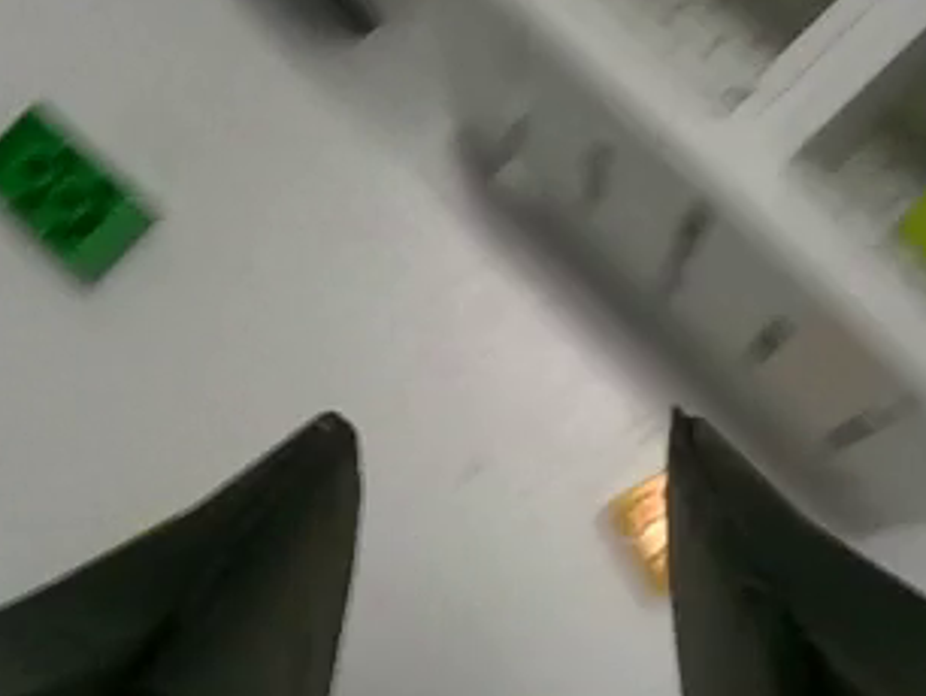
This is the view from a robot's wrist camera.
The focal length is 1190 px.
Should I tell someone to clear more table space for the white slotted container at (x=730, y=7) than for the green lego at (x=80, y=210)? yes
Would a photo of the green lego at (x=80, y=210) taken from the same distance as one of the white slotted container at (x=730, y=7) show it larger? no
